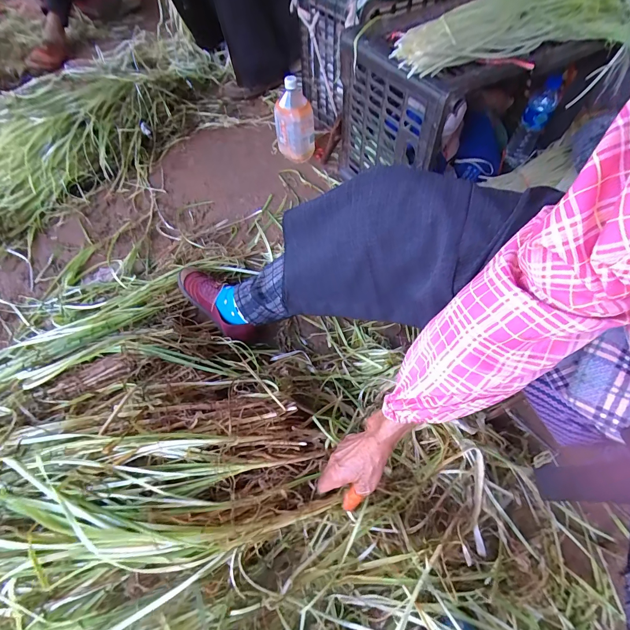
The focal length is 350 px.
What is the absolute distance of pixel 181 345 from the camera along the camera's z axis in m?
0.579

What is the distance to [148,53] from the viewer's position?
1.025 meters

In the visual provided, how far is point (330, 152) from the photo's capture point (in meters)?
0.910

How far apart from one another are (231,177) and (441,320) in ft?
2.505

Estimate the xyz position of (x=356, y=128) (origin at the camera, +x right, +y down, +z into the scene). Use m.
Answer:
(0.093, -0.412, 0.764)

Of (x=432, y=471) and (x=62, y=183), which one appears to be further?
(x=62, y=183)

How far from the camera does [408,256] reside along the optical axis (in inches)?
16.50

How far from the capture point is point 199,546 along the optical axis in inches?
15.30

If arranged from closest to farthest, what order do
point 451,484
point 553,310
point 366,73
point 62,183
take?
point 553,310, point 451,484, point 366,73, point 62,183

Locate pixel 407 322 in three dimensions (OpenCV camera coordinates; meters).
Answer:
(0.135, 0.010, 0.501)

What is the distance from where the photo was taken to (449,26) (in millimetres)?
535

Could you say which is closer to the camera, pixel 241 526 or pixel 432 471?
pixel 241 526

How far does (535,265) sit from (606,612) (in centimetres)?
52.0

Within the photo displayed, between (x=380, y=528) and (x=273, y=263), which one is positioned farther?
(x=273, y=263)

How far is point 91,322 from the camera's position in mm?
632

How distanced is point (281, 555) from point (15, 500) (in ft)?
1.009

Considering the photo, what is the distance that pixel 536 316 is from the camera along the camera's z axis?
0.261m

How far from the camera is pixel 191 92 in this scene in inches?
39.35

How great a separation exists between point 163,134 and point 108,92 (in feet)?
0.468

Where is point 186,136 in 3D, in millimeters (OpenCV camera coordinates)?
(-354, -494, 954)

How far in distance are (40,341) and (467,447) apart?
2.397 ft

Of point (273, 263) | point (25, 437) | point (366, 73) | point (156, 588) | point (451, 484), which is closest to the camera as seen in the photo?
point (156, 588)

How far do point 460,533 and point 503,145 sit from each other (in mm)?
883
